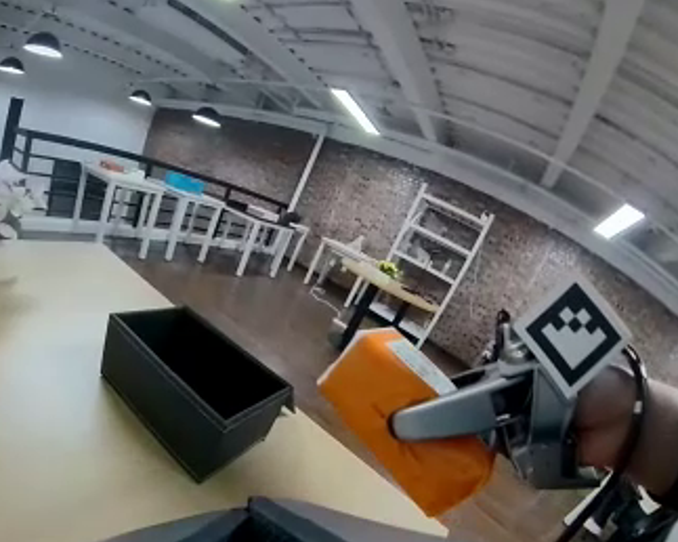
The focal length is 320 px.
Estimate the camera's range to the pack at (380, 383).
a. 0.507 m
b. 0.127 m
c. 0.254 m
c
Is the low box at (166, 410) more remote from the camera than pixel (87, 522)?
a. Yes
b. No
a
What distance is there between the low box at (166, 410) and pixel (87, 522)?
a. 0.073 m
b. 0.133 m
b
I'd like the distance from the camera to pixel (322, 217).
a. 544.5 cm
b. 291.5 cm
a
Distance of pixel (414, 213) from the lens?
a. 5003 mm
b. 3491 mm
a
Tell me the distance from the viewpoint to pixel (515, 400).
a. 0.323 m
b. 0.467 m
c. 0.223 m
c
